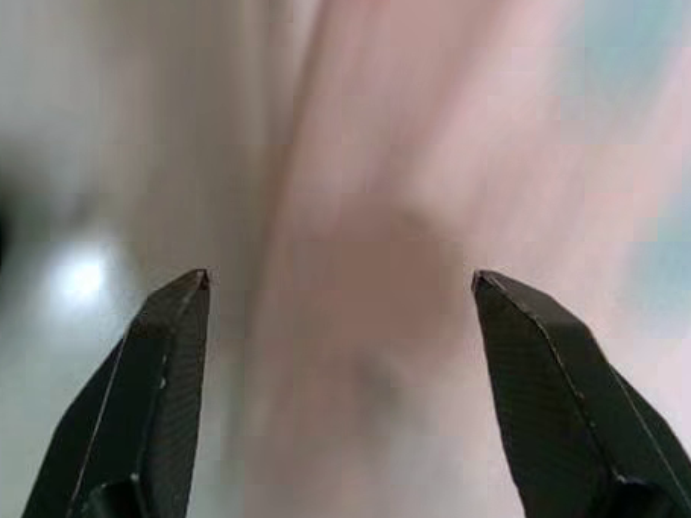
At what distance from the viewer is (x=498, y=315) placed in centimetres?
10.7

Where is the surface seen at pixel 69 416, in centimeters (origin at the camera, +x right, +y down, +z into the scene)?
(-3.4, 2.0, 7.5)

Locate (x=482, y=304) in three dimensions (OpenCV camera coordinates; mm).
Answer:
(25, 8, 115)

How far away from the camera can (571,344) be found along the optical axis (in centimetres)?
8.9

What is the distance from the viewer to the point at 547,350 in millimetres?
89

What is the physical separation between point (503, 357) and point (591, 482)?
30 millimetres

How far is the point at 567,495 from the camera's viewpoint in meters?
0.08

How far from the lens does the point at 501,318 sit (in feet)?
0.35

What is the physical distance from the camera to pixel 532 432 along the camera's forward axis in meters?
0.09

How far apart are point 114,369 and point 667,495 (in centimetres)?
6.7

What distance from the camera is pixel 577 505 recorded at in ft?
0.27

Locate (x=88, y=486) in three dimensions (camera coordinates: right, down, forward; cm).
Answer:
(-2.8, 2.5, 6.7)

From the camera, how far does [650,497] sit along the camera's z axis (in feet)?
0.24

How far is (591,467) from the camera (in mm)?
77
